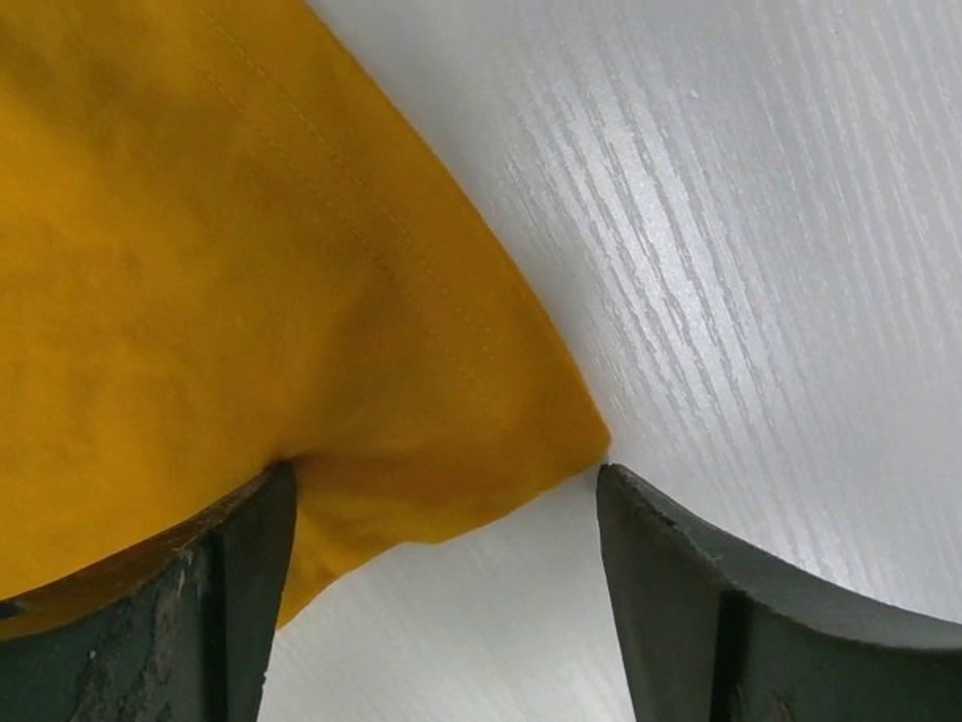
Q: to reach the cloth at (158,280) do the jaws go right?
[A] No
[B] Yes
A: [A]
